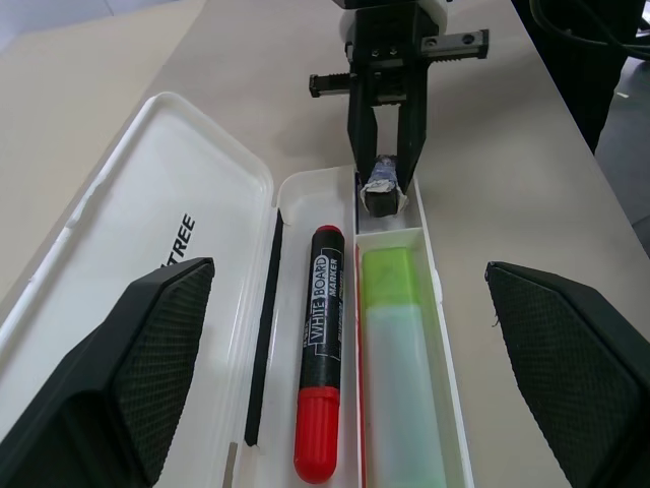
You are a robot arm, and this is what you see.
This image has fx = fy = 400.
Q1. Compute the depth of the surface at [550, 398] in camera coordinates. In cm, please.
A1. 7.5

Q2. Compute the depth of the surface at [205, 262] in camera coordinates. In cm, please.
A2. 10.1

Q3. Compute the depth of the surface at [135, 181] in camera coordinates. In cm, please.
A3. 16.5

